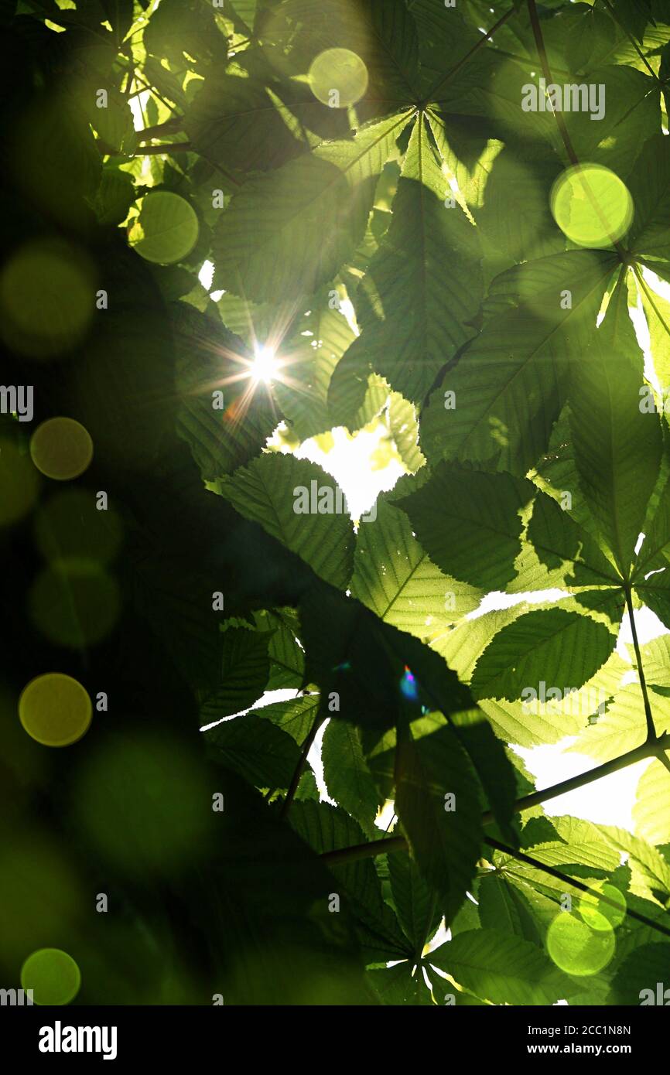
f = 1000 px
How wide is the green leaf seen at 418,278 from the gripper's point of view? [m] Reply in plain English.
I'd estimate 0.071m.
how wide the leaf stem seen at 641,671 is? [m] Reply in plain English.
Somewhere near 0.003m.
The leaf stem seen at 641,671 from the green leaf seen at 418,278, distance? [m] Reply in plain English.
About 0.273m apart.
